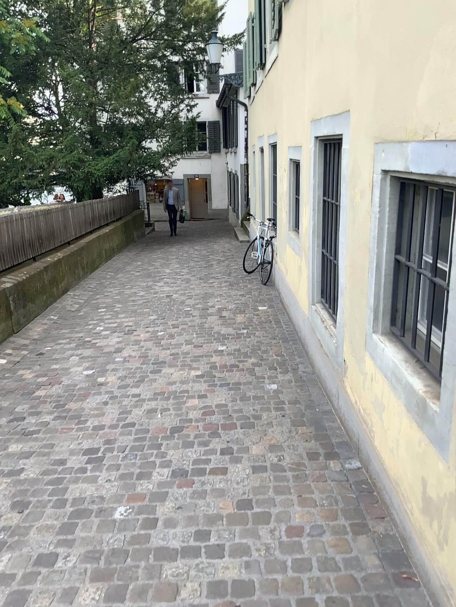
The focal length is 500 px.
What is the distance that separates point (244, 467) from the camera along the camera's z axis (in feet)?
8.90

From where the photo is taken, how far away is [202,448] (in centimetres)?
294

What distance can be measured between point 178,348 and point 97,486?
220 cm

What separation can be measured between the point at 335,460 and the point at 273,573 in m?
0.88

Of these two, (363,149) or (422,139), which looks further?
(363,149)

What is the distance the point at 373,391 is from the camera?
2508mm

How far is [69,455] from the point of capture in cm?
297

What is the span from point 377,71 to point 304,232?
225 centimetres

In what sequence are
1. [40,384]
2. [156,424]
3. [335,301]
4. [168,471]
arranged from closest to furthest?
[168,471] → [156,424] → [335,301] → [40,384]

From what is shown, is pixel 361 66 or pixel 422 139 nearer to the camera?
pixel 422 139

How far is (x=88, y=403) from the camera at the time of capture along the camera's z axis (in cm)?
368

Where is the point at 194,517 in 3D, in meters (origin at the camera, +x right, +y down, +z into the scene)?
(-0.15, 1.02, 2.33)

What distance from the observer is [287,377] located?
4020mm

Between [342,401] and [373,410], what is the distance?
67cm

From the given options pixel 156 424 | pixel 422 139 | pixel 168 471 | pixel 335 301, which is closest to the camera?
pixel 422 139

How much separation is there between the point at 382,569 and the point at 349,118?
216 cm

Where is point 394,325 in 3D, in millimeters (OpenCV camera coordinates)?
(799, 134, 2408)

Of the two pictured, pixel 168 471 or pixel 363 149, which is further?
pixel 168 471

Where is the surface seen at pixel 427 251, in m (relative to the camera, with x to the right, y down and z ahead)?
(0.80, -0.18, 2.01)

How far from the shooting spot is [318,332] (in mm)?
4059

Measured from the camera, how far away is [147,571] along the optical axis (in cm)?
202

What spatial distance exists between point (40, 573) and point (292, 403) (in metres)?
1.93

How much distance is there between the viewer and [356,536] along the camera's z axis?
2137mm
